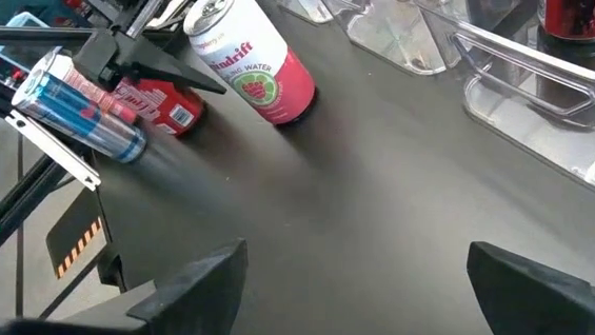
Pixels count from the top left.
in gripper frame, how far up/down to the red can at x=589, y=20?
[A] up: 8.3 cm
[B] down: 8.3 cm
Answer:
A
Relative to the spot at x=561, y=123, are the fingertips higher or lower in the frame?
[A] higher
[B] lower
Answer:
B
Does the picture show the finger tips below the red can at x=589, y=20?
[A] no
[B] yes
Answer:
B
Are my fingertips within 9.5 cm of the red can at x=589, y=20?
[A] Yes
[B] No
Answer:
B
